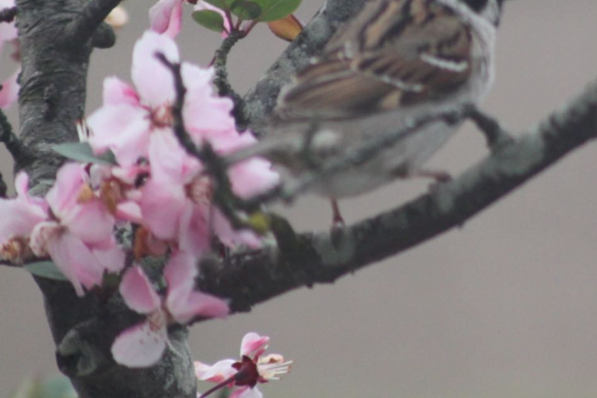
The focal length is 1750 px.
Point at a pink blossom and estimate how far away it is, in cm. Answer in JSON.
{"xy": [142, 110], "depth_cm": 46.6}
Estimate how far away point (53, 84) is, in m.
0.531
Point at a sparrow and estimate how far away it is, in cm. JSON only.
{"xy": [394, 72], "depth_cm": 57.4}
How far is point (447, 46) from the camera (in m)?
0.598
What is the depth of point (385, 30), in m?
0.592
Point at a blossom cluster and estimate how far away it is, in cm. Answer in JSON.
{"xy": [139, 196], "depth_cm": 46.0}
